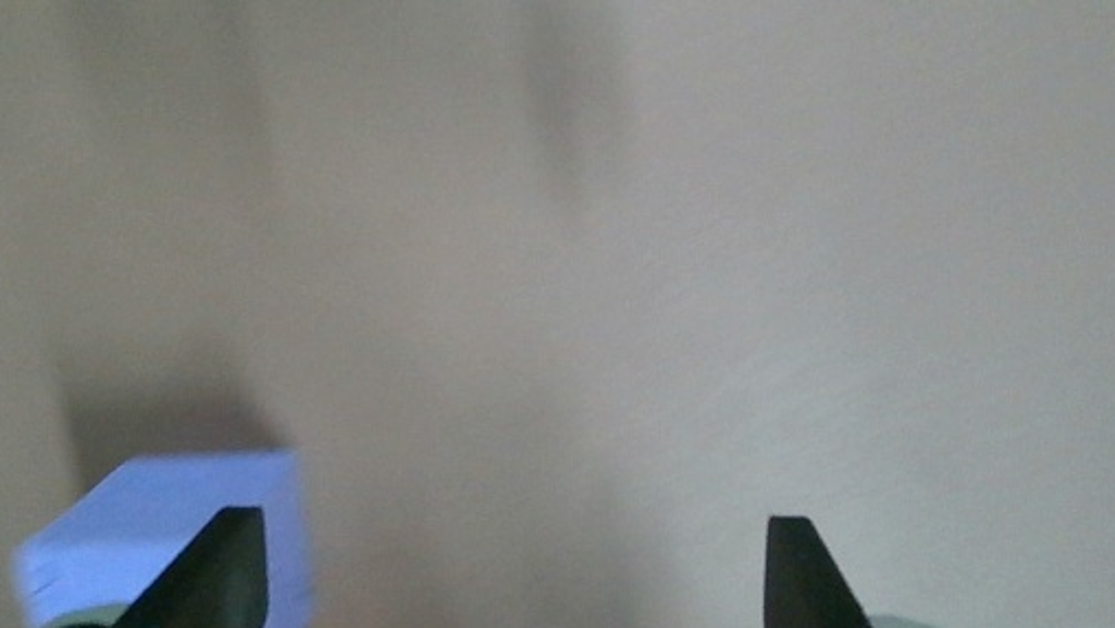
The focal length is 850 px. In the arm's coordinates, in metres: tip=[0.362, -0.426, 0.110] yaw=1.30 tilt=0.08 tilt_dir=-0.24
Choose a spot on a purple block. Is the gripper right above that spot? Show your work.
Purple block: at (97, 556)
Going straight down, the gripper lands at: (538, 366)
Gap right in the image ≈ -0.120 m
Gap up in the image ≈ -0.033 m
Image right, in the arm's axes = (cos(yaw), sin(yaw)) = (cos(1.30), sin(1.30)) = (0.267, 0.964)
Image up, in the arm's axes = (-sin(yaw), cos(yaw)) = (-0.964, 0.267)
Move = gap right × image right + gap up × image up = -0.120 × (0.267, 0.964) + (-0.033) × (-0.964, 0.267) = (0.000, -0.124) m
Goal = tip + move = (0.362, -0.426) + (0.000, -0.124) = (0.362, -0.550) m
Distance to move = √(0.000² + (-0.124)²) = 0.124 m
Lined up (within 0.02 m)? 0.124 ≥ 0.02, so no
